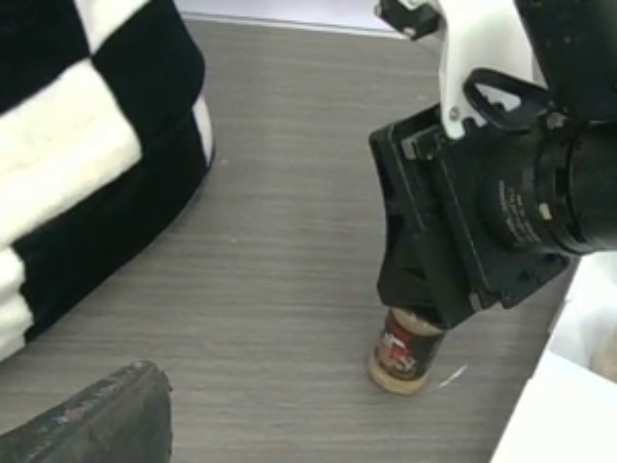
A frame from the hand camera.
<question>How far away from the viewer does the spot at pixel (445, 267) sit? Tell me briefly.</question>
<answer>Looking through the camera, the spot at pixel (445, 267) is about 16.2 inches away.</answer>
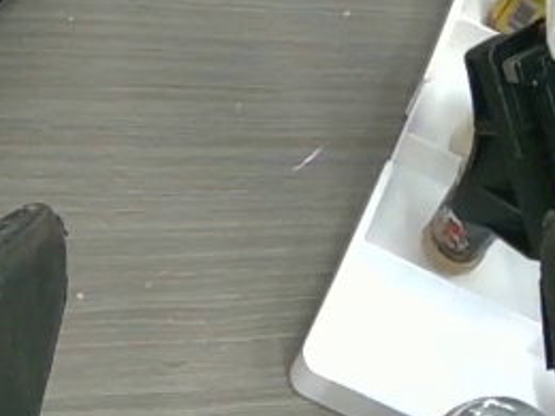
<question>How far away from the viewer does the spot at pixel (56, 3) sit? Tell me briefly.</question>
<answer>Looking through the camera, the spot at pixel (56, 3) is about 23.1 inches away.</answer>
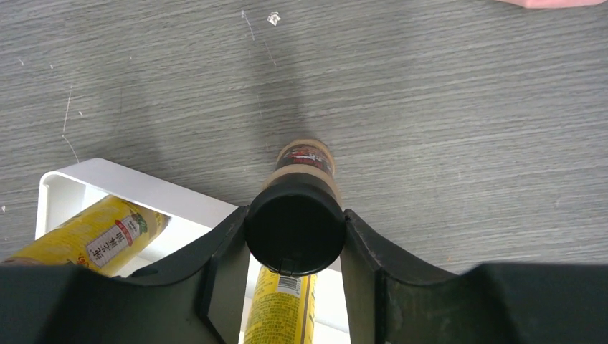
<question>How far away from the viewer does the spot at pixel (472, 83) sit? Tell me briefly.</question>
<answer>Looking through the camera, the spot at pixel (472, 83) is about 7.8 inches away.</answer>
